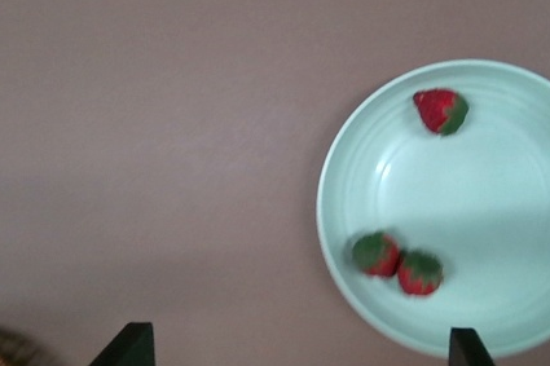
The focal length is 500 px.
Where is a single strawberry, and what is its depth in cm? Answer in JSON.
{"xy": [440, 110], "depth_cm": 32.6}
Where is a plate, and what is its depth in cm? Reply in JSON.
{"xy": [523, 199], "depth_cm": 34.6}
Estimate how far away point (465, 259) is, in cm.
35.5
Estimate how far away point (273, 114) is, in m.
0.372
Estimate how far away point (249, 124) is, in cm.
37.5
